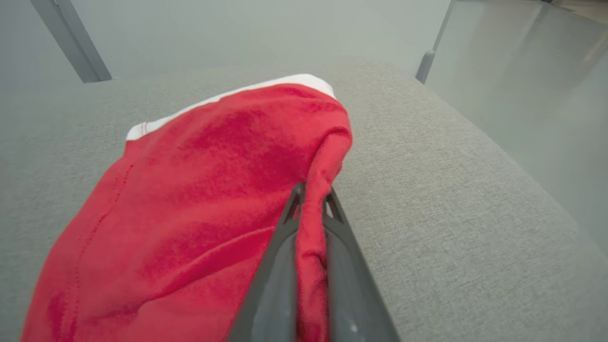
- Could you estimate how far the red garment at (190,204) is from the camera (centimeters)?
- Around 11.1 cm.
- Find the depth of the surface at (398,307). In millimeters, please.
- It's about 145 mm away.
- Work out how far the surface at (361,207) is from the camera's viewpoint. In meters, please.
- It's about 0.191 m away.
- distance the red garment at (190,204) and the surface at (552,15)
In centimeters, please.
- About 388.0 cm.
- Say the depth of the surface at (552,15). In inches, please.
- 91.5 in or so.
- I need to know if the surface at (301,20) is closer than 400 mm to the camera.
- No.
